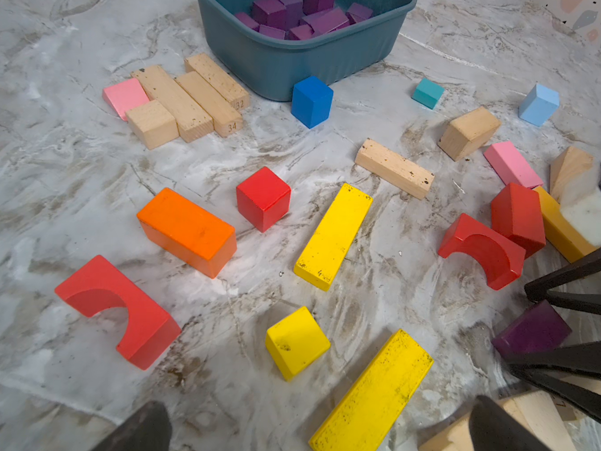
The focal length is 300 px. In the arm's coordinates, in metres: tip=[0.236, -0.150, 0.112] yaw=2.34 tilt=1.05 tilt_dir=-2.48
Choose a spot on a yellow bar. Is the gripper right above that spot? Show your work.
Yellow bar: at (347, 440)
Going straight down, the gripper lands at: (289, 429)
Gap right in the picture ~ 0.031 m
Gap up in the picture ~ -0.006 m
Picture right, in the arm's axes = (cos(yaw), sin(yaw)) = (cos(2.34), sin(2.34)) = (-0.696, 0.718)
Picture up, in the arm's axes = (-sin(yaw), cos(yaw)) = (-0.718, -0.696)
Move = gap right * picture right + gap up * picture up = 0.031 * (-0.696, 0.718) + (-0.006) * (-0.718, -0.696) = (-0.017, 0.026) m
Goal = tip + move = (0.236, -0.150) + (-0.017, 0.026) = (0.219, -0.124) m
Distance to move = sqrt((-0.017)**2 + 0.026**2) = 0.031 m
Lined up (within 0.02 m)? 0.031 >= 0.02, so no
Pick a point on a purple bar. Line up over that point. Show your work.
Purple bar: at (537, 332)
Going straight down, the gripper lands at: (289, 429)
Gap right in the picture ~ 0.179 m
Gap up in the picture ~ 0.058 m
Picture right, in the arm's axes = (cos(yaw), sin(yaw)) = (cos(2.34), sin(2.34)) = (-0.696, 0.718)
Picture up, in the arm's axes = (-sin(yaw), cos(yaw)) = (-0.718, -0.696)
Move = gap right * picture right + gap up * picture up = 0.179 * (-0.696, 0.718) + 0.058 * (-0.718, -0.696) = (-0.166, 0.088) m
Goal = tip + move = (0.236, -0.150) + (-0.166, 0.088) = (0.070, -0.062) m
Distance to move = sqrt((-0.166)**2 + 0.088**2) = 0.188 m
Lined up already (within 0.02 m)? 0.188 >= 0.02, so no
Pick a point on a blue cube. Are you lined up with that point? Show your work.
Blue cube: at (540, 104)
Going straight down, the gripper lands at: (289, 429)
Gap right in the picture ~ 0.285 m
Gap up in the picture ~ 0.321 m
Picture right, in the arm's axes = (cos(yaw), sin(yaw)) = (cos(2.34), sin(2.34)) = (-0.696, 0.718)
Picture up, in the arm's axes = (-sin(yaw), cos(yaw)) = (-0.718, -0.696)
Move = gap right * picture right + gap up * picture up = 0.285 * (-0.696, 0.718) + 0.321 * (-0.718, -0.696) = (-0.429, -0.019) m
Goal = tip + move = (0.236, -0.150) + (-0.429, -0.019) = (-0.193, -0.169) m
Distance to move = sqrt((-0.429)**2 + (-0.019)**2) = 0.429 m
Lined up (within 0.02 m)? 0.429 >= 0.02, so no
